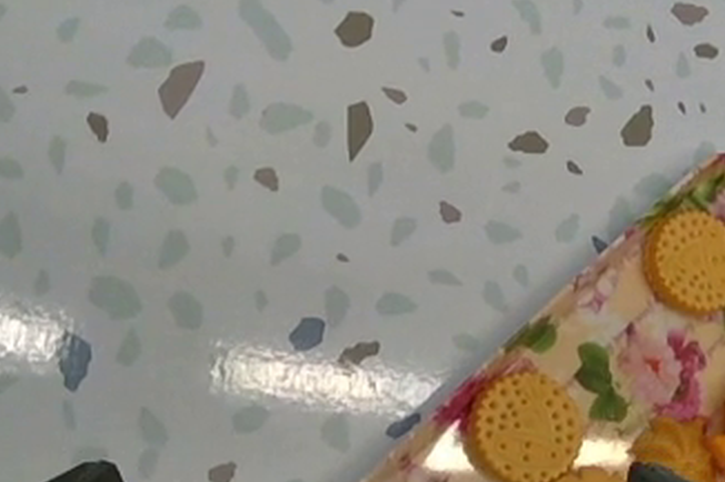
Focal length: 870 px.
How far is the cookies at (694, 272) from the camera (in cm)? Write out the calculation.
Physical span ≈ 4.7 cm
Opposite edges: (675, 215), (708, 314)
Apparent span = √((708 - 675)² + (314 - 215)²) = 104 px
Depth = focal length · physical span / apparent span = 870 · 4.7 / 104 = 39.3 cm
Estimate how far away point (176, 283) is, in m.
0.336
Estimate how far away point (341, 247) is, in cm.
35.7
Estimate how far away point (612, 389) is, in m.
0.379
